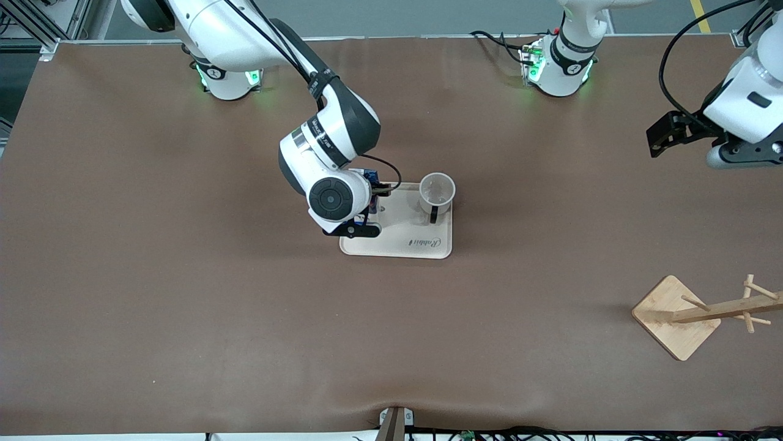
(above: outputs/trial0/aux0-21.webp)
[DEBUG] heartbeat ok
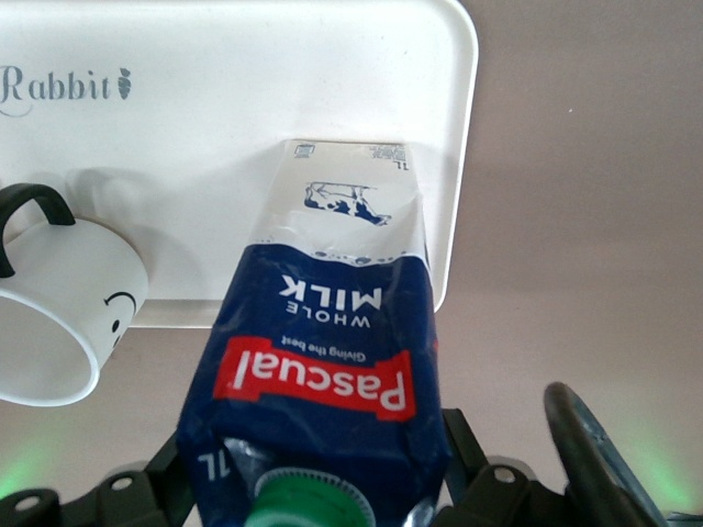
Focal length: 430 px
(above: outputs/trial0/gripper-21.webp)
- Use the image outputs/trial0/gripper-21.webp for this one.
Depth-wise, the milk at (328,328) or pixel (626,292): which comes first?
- The milk at (328,328).
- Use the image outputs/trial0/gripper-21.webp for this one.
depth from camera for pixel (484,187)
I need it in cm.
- 27.4 cm.
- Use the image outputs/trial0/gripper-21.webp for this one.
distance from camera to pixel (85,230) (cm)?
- 27.7 cm.
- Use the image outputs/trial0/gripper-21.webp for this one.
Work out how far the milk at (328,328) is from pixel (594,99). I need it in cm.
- 21.3 cm.
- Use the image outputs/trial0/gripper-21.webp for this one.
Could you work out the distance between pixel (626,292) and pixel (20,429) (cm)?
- 57.8 cm.
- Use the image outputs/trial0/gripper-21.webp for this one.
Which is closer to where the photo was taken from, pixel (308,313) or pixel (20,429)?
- Pixel (308,313).
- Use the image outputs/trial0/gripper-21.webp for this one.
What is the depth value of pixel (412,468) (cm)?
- 10.5 cm.
